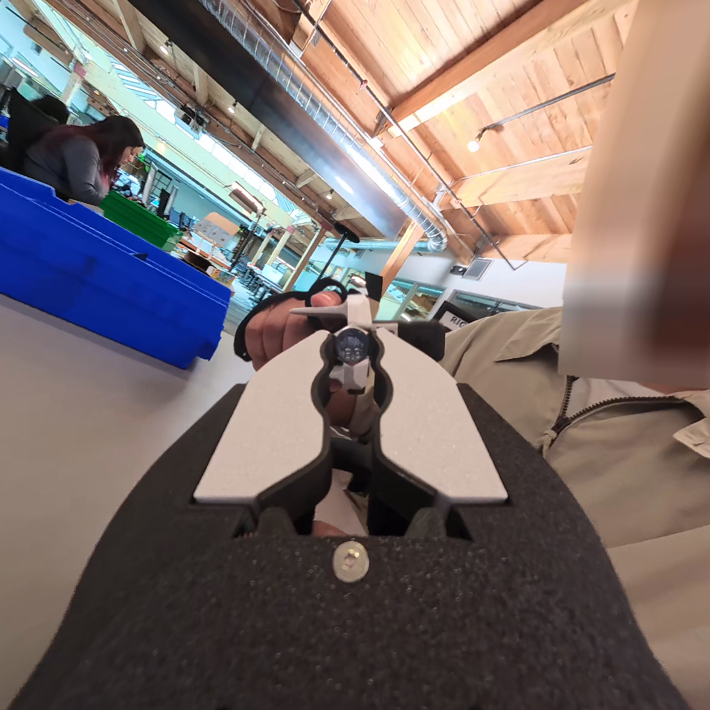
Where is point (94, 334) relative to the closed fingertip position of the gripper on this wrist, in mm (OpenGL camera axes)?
(-296, 14, -197)

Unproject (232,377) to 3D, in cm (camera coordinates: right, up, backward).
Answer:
(-19.1, -3.5, -46.3)

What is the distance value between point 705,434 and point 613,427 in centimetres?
6.9

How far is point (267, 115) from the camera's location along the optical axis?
11.491ft

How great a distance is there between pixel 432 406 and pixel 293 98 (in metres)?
4.158

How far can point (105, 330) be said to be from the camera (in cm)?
34.5

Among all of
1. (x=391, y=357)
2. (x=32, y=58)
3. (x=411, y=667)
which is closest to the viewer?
(x=411, y=667)

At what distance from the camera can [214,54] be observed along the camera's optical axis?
311.0 cm

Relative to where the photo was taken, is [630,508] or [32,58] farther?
[32,58]

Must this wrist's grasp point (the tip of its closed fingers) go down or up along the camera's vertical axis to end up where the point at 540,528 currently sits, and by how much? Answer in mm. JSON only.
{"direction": "down", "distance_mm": 43}

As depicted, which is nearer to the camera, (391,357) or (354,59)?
(391,357)

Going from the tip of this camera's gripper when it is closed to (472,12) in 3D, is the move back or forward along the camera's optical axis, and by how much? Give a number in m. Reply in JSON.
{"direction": "forward", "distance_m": 2.121}

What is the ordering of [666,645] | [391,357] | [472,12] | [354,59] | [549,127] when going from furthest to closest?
[354,59] > [549,127] > [472,12] > [666,645] > [391,357]

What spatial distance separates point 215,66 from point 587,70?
3504mm

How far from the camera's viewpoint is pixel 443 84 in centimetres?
270.0

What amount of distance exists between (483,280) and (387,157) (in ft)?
7.105

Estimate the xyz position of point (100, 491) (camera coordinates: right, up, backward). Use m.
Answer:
(-0.154, -0.082, -0.179)

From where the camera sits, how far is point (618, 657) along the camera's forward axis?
0.043m

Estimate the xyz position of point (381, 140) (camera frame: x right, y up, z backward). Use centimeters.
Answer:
(32.8, 262.4, -364.8)

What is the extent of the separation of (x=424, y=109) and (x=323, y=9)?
3.868 ft

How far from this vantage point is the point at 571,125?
2.609m

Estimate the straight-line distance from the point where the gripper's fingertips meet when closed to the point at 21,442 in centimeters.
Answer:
21.3

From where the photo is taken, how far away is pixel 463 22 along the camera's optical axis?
92.50 inches

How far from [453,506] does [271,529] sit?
3.7 cm

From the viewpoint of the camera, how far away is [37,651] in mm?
111

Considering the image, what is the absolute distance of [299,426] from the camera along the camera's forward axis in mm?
79

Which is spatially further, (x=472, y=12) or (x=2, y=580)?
(x=472, y=12)
